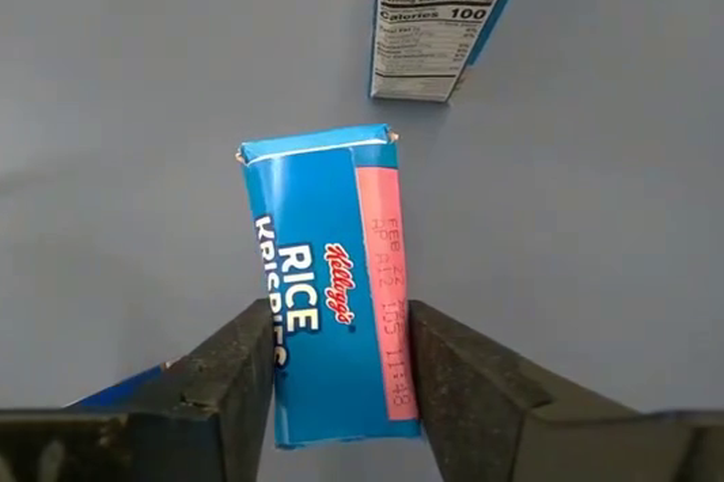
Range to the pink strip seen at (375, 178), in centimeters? about 9.6 centimeters
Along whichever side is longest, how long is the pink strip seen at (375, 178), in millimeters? about 56 millimeters
